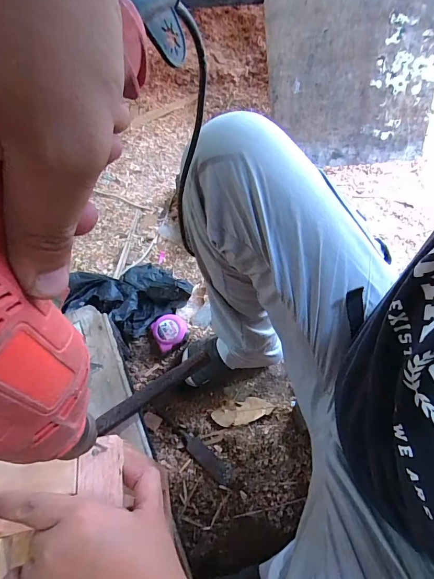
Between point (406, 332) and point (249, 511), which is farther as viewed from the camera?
point (249, 511)

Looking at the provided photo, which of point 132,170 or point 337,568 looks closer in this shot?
point 337,568

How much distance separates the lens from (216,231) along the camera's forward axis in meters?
0.41

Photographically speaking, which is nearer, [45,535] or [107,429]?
[45,535]

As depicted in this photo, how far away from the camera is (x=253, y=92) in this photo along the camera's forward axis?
1284 millimetres

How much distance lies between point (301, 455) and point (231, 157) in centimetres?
57.8

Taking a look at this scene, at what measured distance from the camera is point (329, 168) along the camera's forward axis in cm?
113.3

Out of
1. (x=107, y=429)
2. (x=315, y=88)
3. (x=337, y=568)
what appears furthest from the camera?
(x=315, y=88)

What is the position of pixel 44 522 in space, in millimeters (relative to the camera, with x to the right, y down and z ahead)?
(-123, 169, 261)

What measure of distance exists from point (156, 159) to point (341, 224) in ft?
3.22

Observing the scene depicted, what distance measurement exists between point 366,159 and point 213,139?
937 mm

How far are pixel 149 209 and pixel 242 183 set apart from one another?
0.76 m

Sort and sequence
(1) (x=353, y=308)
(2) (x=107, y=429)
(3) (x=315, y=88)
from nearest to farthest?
(1) (x=353, y=308) < (2) (x=107, y=429) < (3) (x=315, y=88)

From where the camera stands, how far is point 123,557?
0.776 ft

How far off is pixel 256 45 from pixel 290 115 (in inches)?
19.00

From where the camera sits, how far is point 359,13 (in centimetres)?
89.6

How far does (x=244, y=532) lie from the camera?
0.62 m

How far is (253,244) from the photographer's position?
15.86 inches

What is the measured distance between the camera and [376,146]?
1087mm

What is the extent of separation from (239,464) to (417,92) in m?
1.12

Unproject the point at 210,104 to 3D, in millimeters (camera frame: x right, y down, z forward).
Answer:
(-16, -655, 1264)

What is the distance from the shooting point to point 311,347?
45.0 cm

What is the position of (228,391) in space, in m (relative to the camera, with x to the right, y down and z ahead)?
(0.029, 0.234, 0.795)
